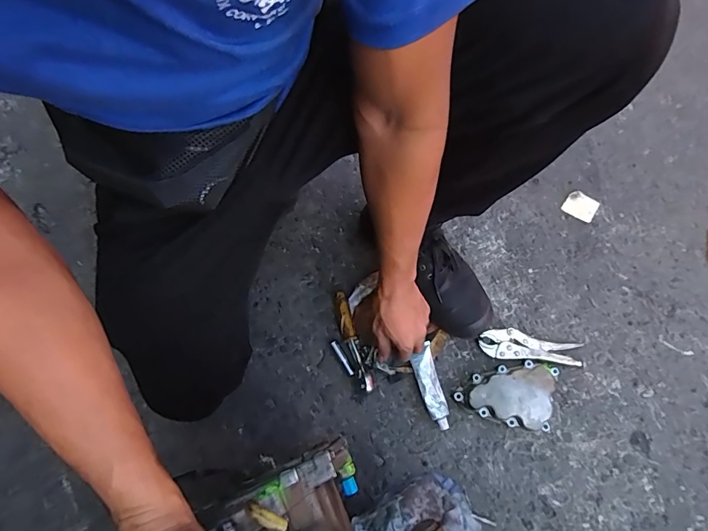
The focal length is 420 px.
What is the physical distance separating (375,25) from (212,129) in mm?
190

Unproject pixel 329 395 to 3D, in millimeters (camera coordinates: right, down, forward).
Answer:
(-40, 218, 707)

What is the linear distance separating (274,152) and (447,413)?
48.2 cm

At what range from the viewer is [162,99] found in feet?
0.994

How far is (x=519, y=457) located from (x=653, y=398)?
0.814 ft

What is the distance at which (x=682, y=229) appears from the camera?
780 millimetres

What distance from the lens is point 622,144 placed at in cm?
82.7

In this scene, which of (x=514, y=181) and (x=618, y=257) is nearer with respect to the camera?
(x=514, y=181)

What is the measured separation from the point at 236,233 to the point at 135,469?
29.4 centimetres

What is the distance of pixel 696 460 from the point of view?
0.669 meters

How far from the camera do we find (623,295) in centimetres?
74.4

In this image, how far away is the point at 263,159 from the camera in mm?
462

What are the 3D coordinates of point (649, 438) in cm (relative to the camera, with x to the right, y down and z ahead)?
(47.8, 28.0, 68.1)

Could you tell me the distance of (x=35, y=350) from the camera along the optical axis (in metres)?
0.299

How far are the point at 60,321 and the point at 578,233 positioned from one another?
790 mm

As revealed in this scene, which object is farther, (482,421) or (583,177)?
(583,177)

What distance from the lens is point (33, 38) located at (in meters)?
0.220

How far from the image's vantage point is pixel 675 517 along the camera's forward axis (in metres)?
0.647

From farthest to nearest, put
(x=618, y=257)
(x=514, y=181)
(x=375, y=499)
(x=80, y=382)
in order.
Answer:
(x=618, y=257), (x=375, y=499), (x=514, y=181), (x=80, y=382)

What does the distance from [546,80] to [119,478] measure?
449 millimetres

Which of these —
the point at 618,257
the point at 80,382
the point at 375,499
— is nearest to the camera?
the point at 80,382

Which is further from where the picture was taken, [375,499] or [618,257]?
[618,257]

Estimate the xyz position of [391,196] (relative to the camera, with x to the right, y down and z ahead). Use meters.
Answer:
(0.037, -0.070, 0.424)
